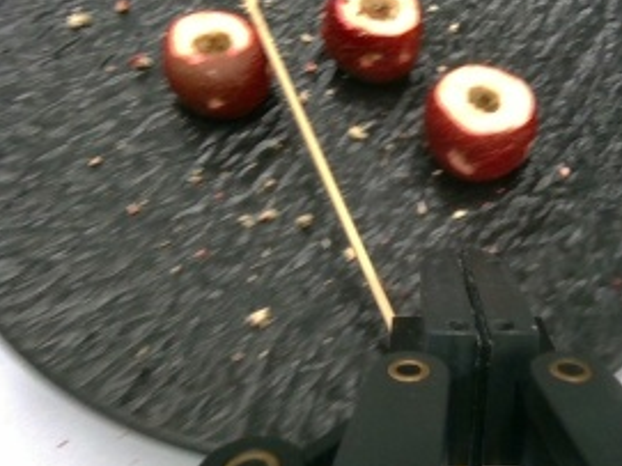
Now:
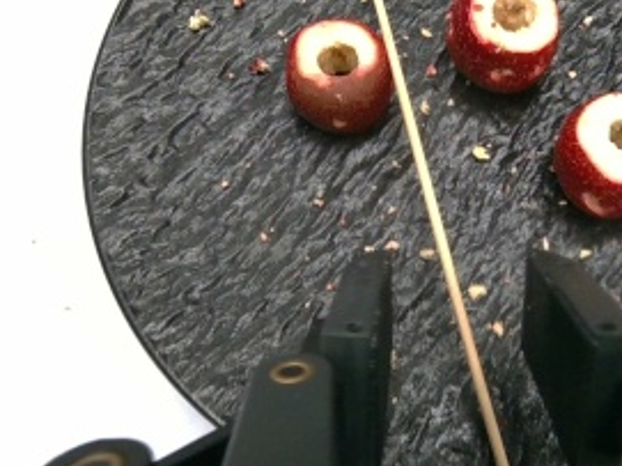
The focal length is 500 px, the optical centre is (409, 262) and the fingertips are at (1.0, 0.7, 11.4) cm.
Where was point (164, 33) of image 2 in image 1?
[39, 28]
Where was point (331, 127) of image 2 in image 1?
[209, 108]
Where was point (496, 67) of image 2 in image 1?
[365, 52]
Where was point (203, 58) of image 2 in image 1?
[80, 52]
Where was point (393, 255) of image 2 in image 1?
[270, 223]
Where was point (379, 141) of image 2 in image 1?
[260, 125]
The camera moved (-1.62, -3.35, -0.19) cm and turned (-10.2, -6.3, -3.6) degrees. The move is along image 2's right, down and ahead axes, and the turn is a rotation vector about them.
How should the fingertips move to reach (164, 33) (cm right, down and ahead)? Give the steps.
In image 1: (39, 28)
Lens distortion: small
Without the rotation = (39, 28) rotated by (10.2, 6.3, 3.6) degrees = (103, -92)
Shift in y = -92 - 33 = -125 px
Pixels from centre = -92 - 262 = -354 px
Depth = (focal length * move down - pixels from centre * move ahead) / shift = (500 * (-3.35) - (-354) * (-0.19)) / (-125) = (-1675 - 67.26) / (-125) = -1742.26 / (-125) = 13.9 cm
Right of the camera = (x - centre x) * depth / focal length = (164 - 409) * 13.9 / 500 = -6.8 cm
Down from the camera = (y - centre y) * depth / focal length = (33 - 262) * 13.9 / 500 = -6.4 cm
Offset = (right, down, depth) - fingertips = (-6.8, -6.4, 13.9) - (1.0, 0.7, 11.4) = (-7.8, -7.1, 2.5) cm
Between the fingers? no
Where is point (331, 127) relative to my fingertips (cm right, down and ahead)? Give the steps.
In image 1: (209, 108)
Lens distortion: small
Without the rotation = (209, 108) rotated by (10.2, 6.3, 3.6) degrees = (271, 0)
Shift in y = 0 - 127 = -127 px
Pixels from centre = 0 - 262 = -262 px
Depth = (focal length * move down - pixels from centre * move ahead) / shift = (500 * (-3.35) - (-262) * (-0.19)) / (-127) = (-1675 - 49.78) / (-127) = -1724.78 / (-127) = 13.6 cm
Right of the camera = (x - centre x) * depth / focal length = (331 - 409) * 13.6 / 500 = -2.1 cm
Down from the camera = (y - centre y) * depth / focal length = (127 - 262) * 13.6 / 500 = -3.7 cm
Offset = (right, down, depth) - fingertips = (-2.1, -3.7, 13.6) - (1.0, 0.7, 11.4) = (-3.1, -4.4, 2.2) cm
Between the fingers? no
